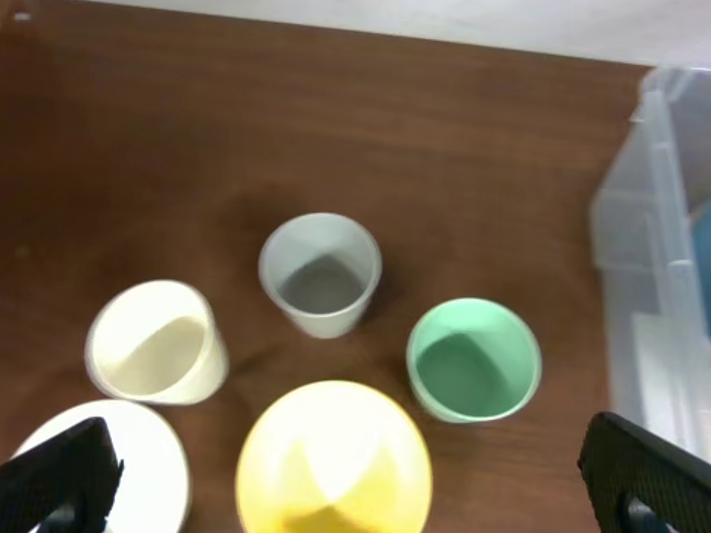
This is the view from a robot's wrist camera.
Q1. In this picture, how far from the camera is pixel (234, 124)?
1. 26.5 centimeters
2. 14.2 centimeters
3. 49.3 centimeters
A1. 3.

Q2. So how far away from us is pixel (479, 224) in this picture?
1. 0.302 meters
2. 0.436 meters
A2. 2.

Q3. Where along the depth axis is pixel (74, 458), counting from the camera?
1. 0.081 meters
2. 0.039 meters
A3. 1.

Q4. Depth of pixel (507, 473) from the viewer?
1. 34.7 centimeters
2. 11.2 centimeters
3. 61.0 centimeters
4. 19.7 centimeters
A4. 1.

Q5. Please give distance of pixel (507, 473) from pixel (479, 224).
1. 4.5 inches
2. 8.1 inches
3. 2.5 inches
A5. 2.

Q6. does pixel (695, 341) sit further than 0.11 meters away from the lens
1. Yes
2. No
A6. 1.

